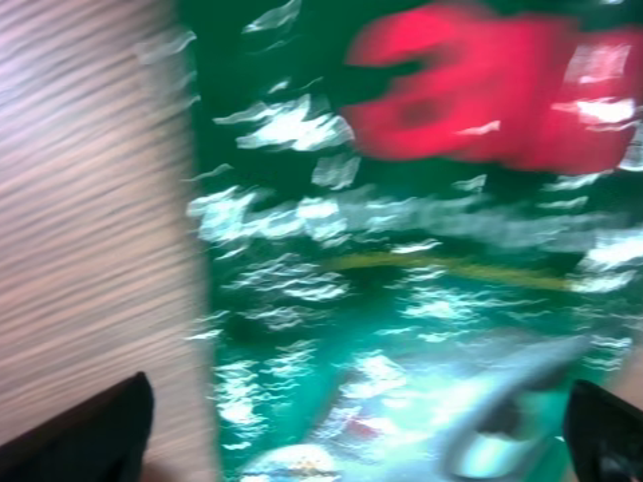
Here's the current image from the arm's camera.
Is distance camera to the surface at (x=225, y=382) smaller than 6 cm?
Nope.
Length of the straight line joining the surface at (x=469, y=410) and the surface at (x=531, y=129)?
Approximately 9.8 cm.
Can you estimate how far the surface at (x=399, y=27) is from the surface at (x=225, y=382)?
Estimated: 11.5 cm.
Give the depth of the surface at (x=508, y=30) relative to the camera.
9.2 cm from the camera.
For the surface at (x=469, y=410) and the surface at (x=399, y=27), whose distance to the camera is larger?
That would be the surface at (x=469, y=410).
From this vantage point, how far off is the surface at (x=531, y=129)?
10.3 cm, roughly.
